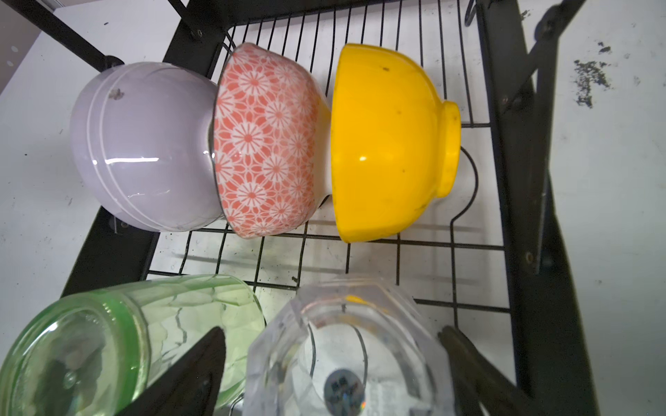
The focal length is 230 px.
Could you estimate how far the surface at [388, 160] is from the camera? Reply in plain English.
Measured from the camera, the surface at [388, 160] is 4.0 in away.
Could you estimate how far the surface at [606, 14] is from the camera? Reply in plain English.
Measured from the camera, the surface at [606, 14] is 8.5 in away.
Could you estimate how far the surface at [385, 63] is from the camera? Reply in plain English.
Measured from the camera, the surface at [385, 63] is 4.2 in away.
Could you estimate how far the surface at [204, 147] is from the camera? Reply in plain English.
Measured from the camera, the surface at [204, 147] is 5.5 in away.
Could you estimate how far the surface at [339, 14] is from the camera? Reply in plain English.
Measured from the camera, the surface at [339, 14] is 10.4 in away.
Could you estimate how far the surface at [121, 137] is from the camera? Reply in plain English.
Measured from the camera, the surface at [121, 137] is 4.9 in away.
